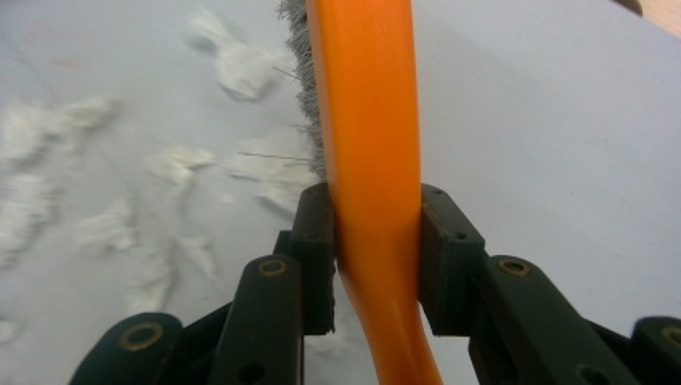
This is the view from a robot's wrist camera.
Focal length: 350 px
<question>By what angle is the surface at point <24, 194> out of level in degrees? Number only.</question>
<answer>14</answer>
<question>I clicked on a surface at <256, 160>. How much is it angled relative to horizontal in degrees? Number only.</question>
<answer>5</answer>
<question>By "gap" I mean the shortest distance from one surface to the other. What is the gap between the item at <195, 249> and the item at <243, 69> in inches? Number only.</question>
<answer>3.4</answer>
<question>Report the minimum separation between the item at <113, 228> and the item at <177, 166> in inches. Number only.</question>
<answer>0.8</answer>
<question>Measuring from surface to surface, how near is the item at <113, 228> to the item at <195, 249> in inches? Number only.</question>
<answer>0.9</answer>
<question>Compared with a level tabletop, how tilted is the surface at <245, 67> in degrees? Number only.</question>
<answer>6</answer>
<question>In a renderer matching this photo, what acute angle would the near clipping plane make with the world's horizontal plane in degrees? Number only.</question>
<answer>18</answer>
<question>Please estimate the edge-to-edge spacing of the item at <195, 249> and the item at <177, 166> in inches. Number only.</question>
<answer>1.2</answer>
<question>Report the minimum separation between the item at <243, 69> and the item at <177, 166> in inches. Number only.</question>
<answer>1.5</answer>
